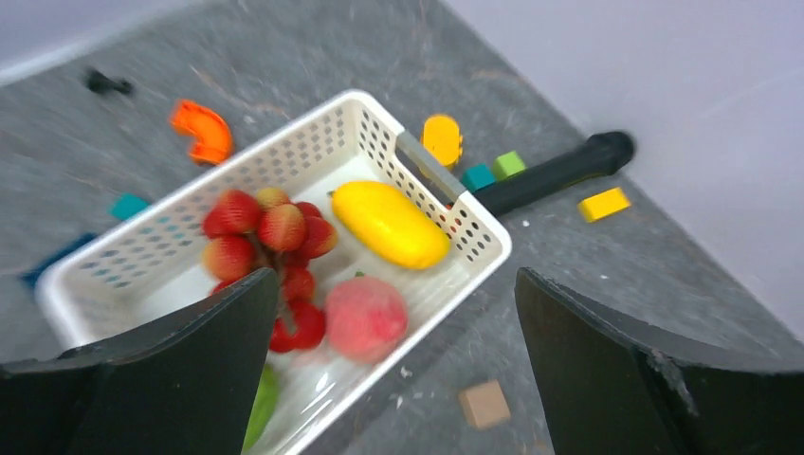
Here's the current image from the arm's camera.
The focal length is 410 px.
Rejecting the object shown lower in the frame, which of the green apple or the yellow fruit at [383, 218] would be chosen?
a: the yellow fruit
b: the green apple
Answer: a
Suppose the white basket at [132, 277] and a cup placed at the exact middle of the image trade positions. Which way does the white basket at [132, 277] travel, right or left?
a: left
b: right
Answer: b
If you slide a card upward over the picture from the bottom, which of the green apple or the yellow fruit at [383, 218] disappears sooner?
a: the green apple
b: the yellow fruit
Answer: a
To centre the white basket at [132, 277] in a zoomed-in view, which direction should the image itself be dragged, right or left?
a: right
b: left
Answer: a
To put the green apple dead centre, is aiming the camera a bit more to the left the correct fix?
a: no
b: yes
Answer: b
